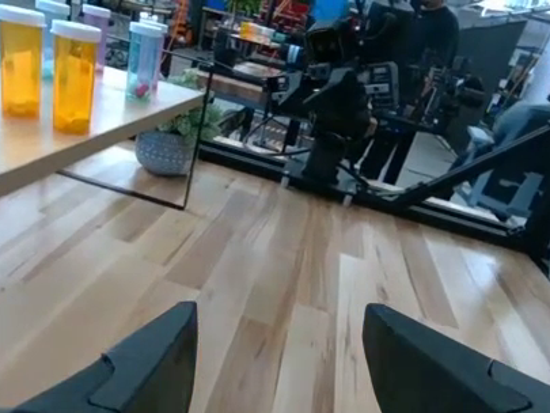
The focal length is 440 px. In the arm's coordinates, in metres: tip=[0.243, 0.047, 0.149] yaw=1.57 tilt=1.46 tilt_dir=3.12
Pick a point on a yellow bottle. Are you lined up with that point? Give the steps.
Yellow bottle: at (78, 38)
Going straight down, the gripper lands: below the picture
Offset right in the picture ≈ -0.121 m
Offset up in the picture ≈ 0.191 m
Picture right, in the arm's axes = (cos(yaw), sin(yaw)) = (cos(1.57), sin(1.57)) = (0.001, 1.000)
Picture up, in the arm's axes = (-sin(yaw), cos(yaw)) = (-1.000, 0.001)
Move = offset right × picture right + offset up × picture up = -0.121 × (0.001, 1.000) + 0.191 × (-1.000, 0.001) = (-0.191, -0.121) m
New position = tip + move = (0.243, 0.047) + (-0.191, -0.121) = (0.052, -0.074) m
Length of the move = √((-0.191)² + (-0.121)²) = 0.226 m
Lined up (within 0.02 m)? 0.226 ≥ 0.02, so no
